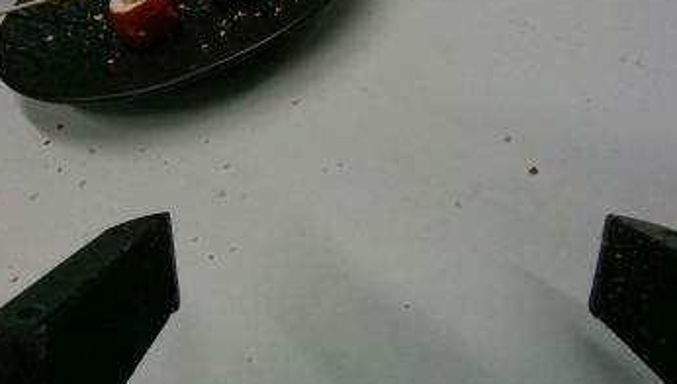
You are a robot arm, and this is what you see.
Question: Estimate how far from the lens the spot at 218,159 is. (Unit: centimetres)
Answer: approx. 16.5 centimetres

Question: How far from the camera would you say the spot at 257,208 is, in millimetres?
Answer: approx. 146 millimetres

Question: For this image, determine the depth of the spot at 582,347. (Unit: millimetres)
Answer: approx. 100 millimetres

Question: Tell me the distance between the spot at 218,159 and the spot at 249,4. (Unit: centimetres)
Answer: approx. 9.1 centimetres

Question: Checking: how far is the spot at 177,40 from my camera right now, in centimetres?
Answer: approx. 20.5 centimetres

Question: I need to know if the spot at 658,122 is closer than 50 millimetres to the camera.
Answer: no

